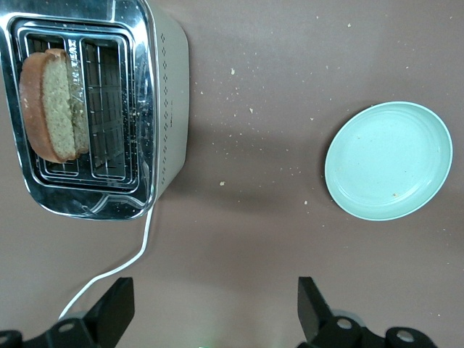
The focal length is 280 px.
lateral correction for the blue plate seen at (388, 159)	right
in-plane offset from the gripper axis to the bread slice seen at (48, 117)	left by 6.0 in; up by 4.2 in
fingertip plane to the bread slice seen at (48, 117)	3.5 in
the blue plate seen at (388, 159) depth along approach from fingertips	12.0 in
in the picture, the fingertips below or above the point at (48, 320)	above
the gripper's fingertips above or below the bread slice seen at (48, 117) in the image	below
